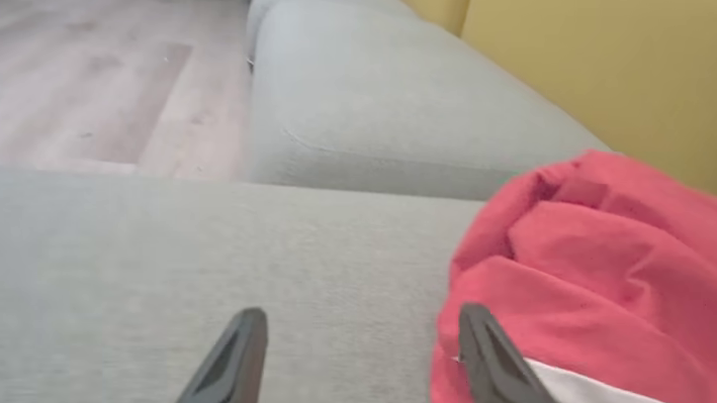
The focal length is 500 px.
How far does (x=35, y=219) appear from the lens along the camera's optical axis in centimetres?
30.6

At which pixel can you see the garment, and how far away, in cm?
(685, 327), 17.4 cm

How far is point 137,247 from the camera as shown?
0.29m

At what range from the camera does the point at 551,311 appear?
0.18 m

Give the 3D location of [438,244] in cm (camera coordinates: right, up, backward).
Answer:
(5.7, -3.1, -35.3)

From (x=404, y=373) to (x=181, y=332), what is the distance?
0.11 metres

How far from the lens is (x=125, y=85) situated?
1710 millimetres

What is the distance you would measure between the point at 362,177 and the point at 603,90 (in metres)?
0.57

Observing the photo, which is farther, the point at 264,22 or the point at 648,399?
the point at 264,22

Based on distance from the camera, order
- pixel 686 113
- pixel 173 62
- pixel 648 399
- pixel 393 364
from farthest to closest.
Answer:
pixel 173 62 > pixel 686 113 > pixel 393 364 > pixel 648 399

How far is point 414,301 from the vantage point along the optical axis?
0.933 feet

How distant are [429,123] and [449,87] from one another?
0.19 metres

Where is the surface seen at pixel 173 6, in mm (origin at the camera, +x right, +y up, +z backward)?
(-1073, 1122, -3042)

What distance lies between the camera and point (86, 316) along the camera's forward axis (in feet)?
0.77

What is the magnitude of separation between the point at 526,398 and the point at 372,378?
16.1 cm

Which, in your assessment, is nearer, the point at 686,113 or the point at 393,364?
the point at 393,364

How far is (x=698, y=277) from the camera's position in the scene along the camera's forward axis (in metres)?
0.17

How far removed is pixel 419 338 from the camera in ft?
0.84
